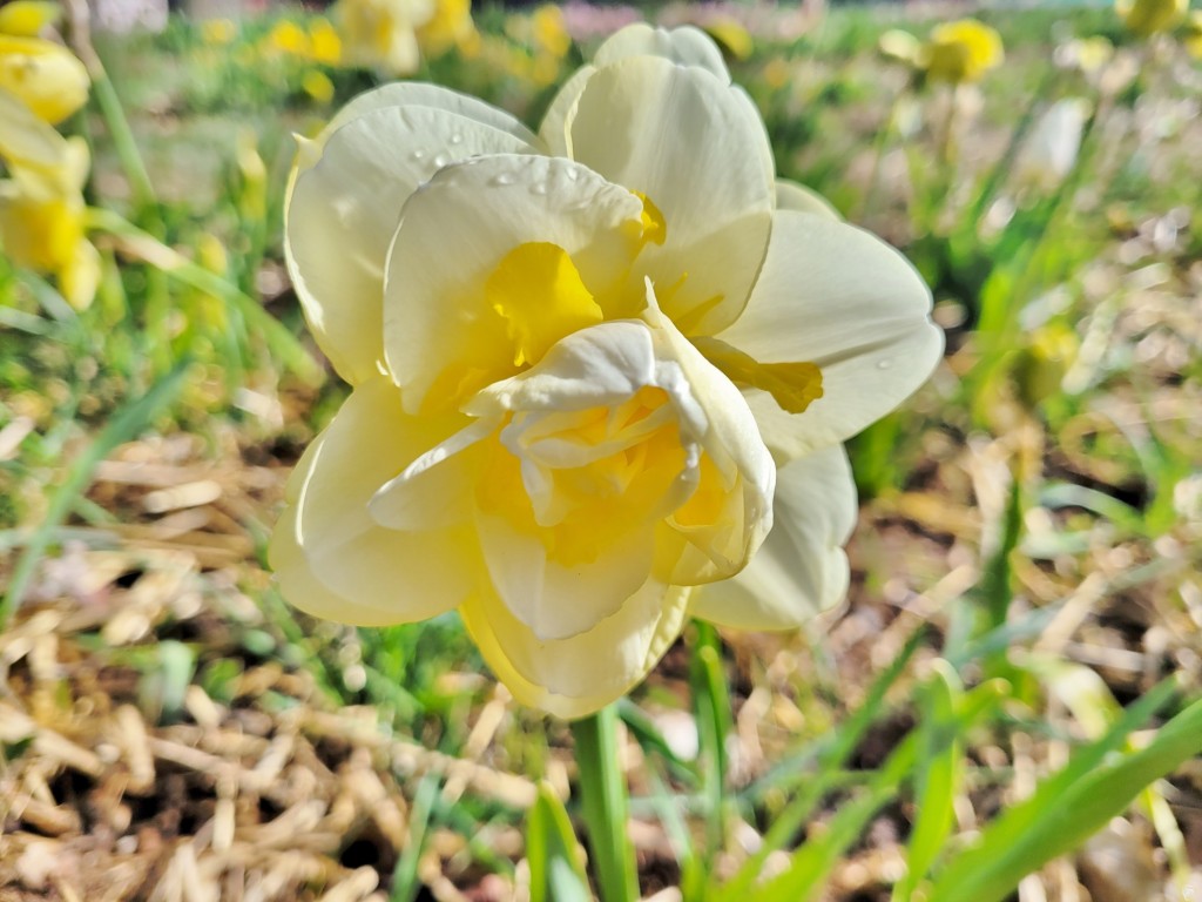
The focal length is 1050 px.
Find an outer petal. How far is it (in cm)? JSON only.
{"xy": [684, 180], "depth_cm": 14.8}
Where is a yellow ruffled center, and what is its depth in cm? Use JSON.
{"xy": [586, 472], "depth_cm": 14.0}
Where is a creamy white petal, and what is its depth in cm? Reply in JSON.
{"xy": [729, 464], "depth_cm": 13.3}
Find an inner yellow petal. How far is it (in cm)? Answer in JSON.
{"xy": [765, 376], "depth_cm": 14.6}
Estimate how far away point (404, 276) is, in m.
0.135
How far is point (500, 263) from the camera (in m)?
0.142
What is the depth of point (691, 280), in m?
0.152
